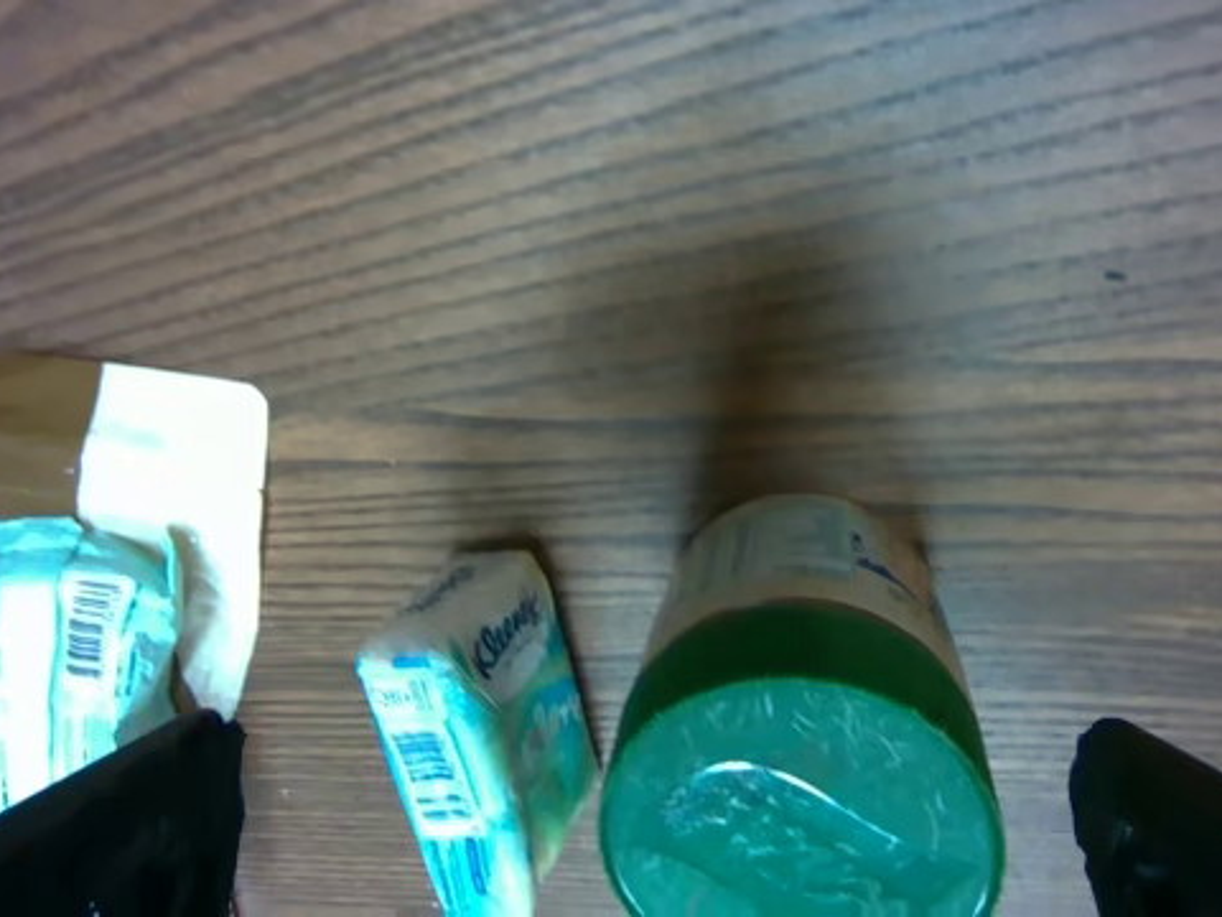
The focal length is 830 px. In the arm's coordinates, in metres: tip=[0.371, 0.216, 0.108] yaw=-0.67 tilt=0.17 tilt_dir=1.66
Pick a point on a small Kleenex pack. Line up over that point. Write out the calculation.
Small Kleenex pack: at (467, 663)
Going straight down, the gripper lands at: (734, 459)
Gap right in the image: about -0.054 m
Gap up in the image: about -0.034 m
Image right, in the arm's axes = (cos(yaw), sin(yaw)) = (cos(-0.67), sin(-0.67)) = (0.784, -0.621)
Image up, in the arm's axes = (-sin(yaw), cos(yaw)) = (0.621, 0.784)
Move = gap right * image right + gap up * image up = -0.054 * (0.784, -0.621) + (-0.034) * (0.621, 0.784) = (-0.063, 0.007) m
Target = tip + move = (0.371, 0.216) + (-0.063, 0.007) = (0.308, 0.223) m
Length of the move = sqrt((-0.063)^2 + 0.007^2) = 0.063 m
Lined up to begin with (within 0.02 m)? 0.063 >= 0.02, so no
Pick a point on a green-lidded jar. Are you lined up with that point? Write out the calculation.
Green-lidded jar: at (800, 798)
Going straight down, the gripper lands at: (734, 459)
Gap right in the image: about 0.016 m
Gap up in the image: about -0.028 m
Image right, in the arm's axes = (cos(yaw), sin(yaw)) = (cos(-0.67), sin(-0.67)) = (0.784, -0.621)
Image up, in the arm's axes = (-sin(yaw), cos(yaw)) = (0.621, 0.784)
Move = gap right * image right + gap up * image up = 0.016 * (0.784, -0.621) + (-0.028) * (0.621, 0.784) = (-0.005, -0.032) m
Target = tip + move = (0.371, 0.216) + (-0.005, -0.032) = (0.366, 0.184) m
Length of the move = sqrt((-0.005)^2 + (-0.032)^2) = 0.032 m
Lined up (within 0.02 m)? 0.032 >= 0.02, so no
